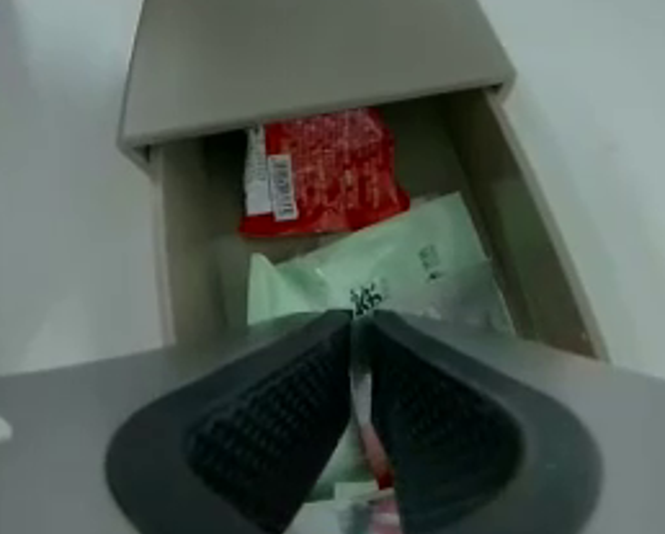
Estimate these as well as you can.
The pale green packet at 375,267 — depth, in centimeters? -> 13.4 centimeters.
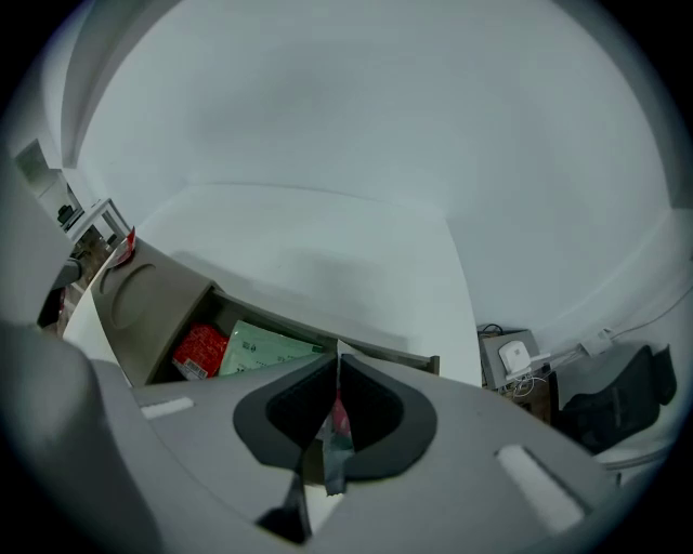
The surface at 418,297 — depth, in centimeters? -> 21.7 centimeters.
